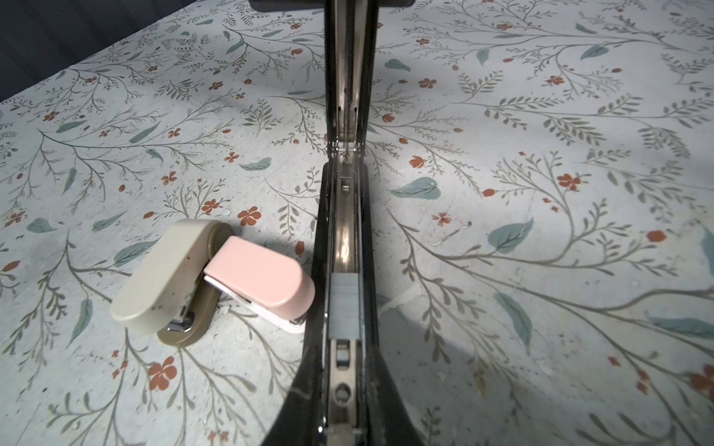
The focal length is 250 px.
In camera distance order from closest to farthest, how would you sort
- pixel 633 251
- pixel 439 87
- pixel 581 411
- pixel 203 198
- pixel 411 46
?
pixel 581 411 < pixel 633 251 < pixel 203 198 < pixel 439 87 < pixel 411 46

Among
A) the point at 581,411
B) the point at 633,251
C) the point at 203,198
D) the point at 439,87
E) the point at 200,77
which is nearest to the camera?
the point at 581,411

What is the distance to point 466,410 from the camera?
10.8cm

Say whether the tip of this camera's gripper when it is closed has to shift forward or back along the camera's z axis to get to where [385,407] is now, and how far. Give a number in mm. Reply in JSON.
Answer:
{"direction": "back", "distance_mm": 37}

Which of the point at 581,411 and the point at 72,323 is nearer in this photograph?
the point at 581,411

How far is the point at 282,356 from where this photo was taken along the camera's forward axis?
129mm

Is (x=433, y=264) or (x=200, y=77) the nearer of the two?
(x=433, y=264)

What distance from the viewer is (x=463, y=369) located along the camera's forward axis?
0.381 feet

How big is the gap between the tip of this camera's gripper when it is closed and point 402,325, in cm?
4.8

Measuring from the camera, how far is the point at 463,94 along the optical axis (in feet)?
0.742

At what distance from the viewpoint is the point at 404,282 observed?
0.464ft

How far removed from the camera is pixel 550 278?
0.133m

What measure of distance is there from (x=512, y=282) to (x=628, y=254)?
0.064m

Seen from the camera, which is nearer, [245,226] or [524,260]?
[524,260]

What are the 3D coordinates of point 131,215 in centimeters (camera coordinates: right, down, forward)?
(-16.7, -0.1, 19.7)

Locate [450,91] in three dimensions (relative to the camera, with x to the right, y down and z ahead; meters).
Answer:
(0.098, -0.109, 0.231)

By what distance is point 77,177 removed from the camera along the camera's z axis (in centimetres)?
23.3

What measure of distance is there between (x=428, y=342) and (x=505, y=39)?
0.303 meters

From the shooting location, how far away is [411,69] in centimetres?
25.8

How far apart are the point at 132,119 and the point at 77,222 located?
0.129 metres

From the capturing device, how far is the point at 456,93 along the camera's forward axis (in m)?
0.228

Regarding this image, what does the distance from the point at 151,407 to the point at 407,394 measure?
0.411ft

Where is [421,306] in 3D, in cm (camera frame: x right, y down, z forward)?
(4.1, 4.5, 13.4)

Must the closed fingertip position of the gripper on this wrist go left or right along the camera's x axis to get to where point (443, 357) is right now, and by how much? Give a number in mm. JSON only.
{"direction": "right", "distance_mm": 49}

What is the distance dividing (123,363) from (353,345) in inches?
5.41

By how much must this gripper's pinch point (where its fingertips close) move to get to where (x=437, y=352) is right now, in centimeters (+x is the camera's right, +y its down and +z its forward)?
(4.6, 1.1, 2.7)

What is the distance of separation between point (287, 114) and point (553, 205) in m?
0.222
